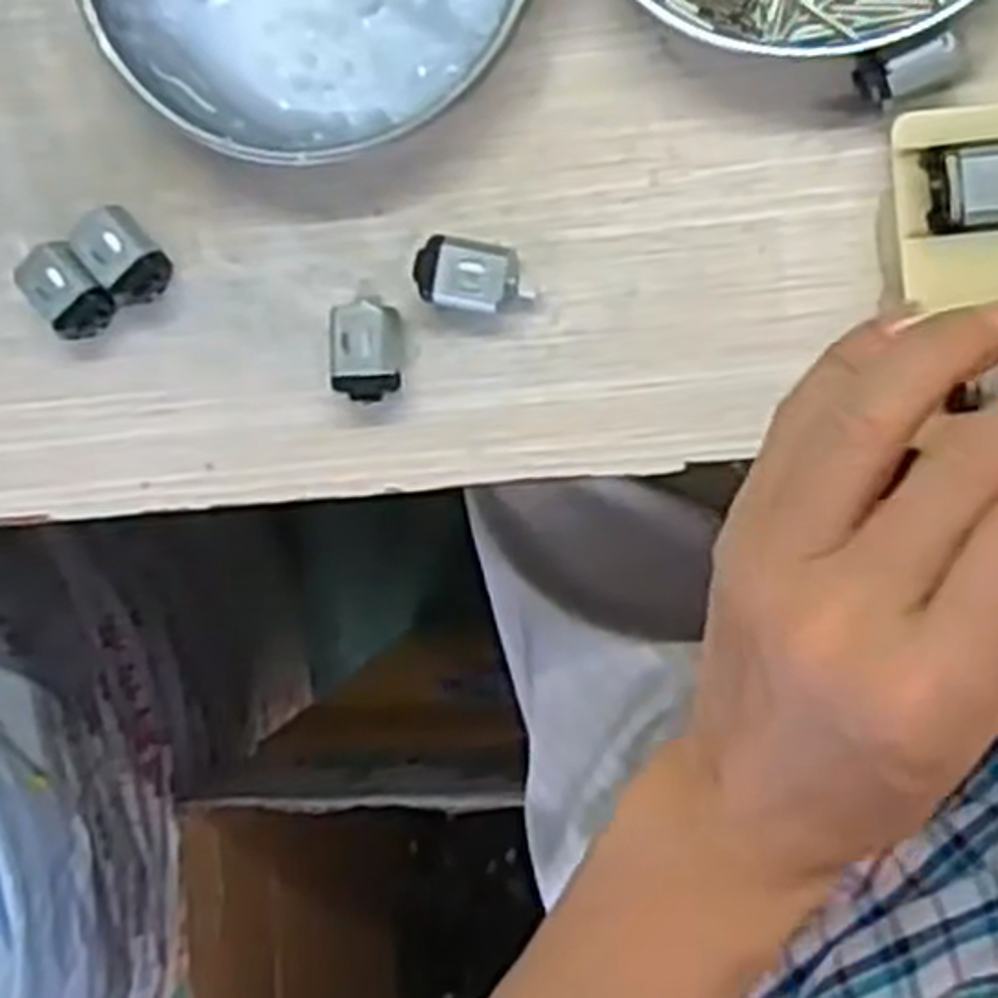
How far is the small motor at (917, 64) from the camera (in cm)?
36.0
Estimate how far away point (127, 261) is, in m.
0.39
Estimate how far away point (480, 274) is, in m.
0.37
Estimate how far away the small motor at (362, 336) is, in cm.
38.7
